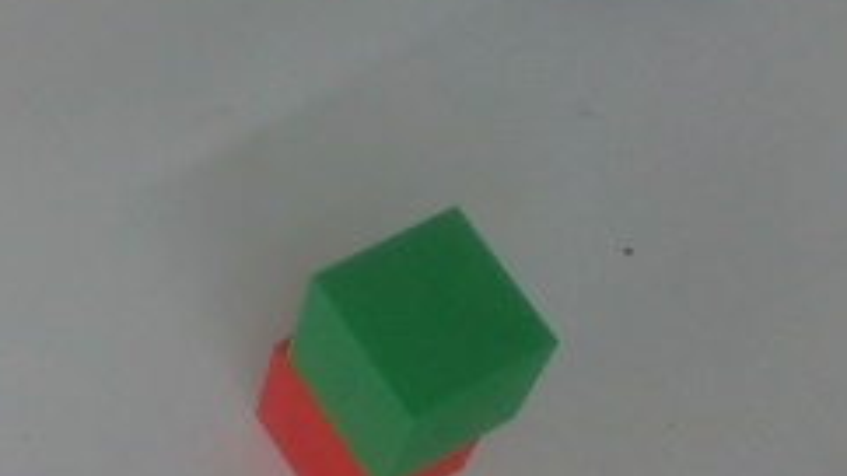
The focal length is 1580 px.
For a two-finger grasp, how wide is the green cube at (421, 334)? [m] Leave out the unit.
0.066
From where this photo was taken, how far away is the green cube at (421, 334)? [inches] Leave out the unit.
16.9
